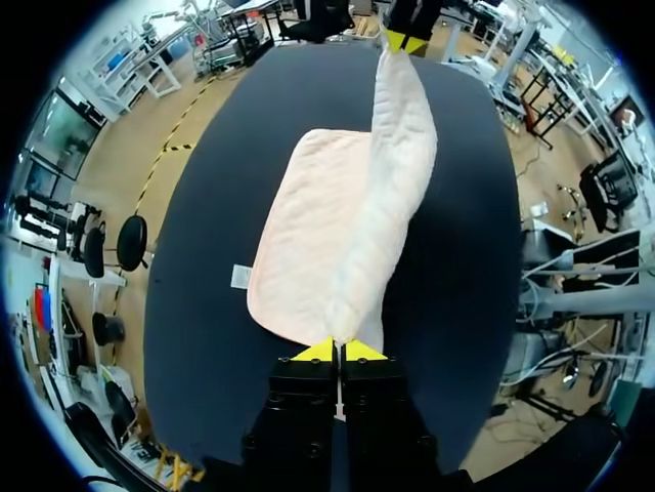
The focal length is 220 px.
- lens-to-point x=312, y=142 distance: 33.7 cm.
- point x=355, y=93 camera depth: 36.3 cm.
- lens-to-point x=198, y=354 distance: 27.9 cm.
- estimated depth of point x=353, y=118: 34.8 cm.
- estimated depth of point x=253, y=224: 31.6 cm.
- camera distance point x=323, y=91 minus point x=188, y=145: -89.2 cm.
